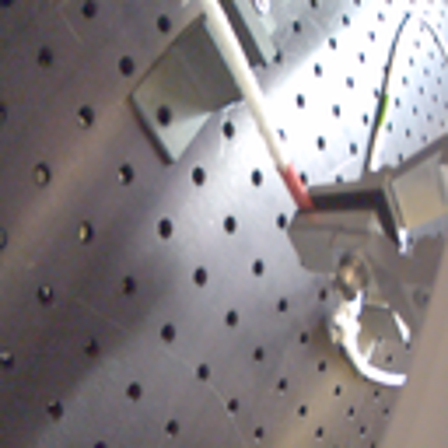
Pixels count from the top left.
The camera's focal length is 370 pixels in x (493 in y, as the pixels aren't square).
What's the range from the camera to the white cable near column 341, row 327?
215 mm
